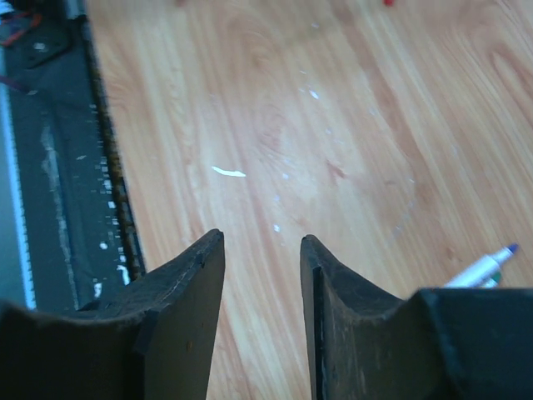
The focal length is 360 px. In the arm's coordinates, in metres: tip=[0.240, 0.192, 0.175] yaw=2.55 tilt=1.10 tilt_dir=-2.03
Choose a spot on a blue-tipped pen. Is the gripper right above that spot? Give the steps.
Blue-tipped pen: pixel (481, 269)
Spot straight below the gripper: (317, 257)
Gap right in the image ≈ 0.122 m
Gap up in the image ≈ -0.011 m
Image right, in the arm's axes = (cos(yaw), sin(yaw)) = (cos(2.55), sin(2.55)) = (-0.830, 0.558)
Image up, in the arm's axes = (-sin(yaw), cos(yaw)) = (-0.558, -0.830)
Move = gap right × image right + gap up × image up = 0.122 × (-0.830, 0.558) + (-0.011) × (-0.558, -0.830) = (-0.095, 0.077) m
New position = tip + move = (0.240, 0.192) + (-0.095, 0.077) = (0.145, 0.269) m
Length of the move = √((-0.095)² + 0.077²) = 0.122 m
Lined up (within 0.02 m)? 0.122 ≥ 0.02, so no
